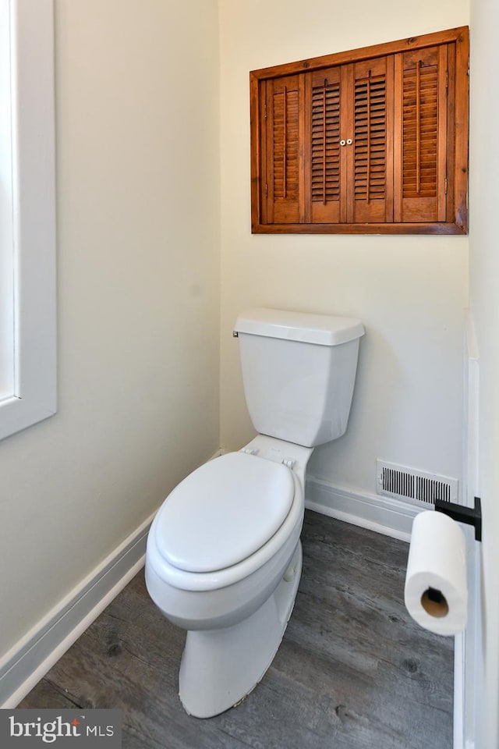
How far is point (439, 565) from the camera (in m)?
0.47
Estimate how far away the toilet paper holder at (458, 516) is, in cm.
62.0
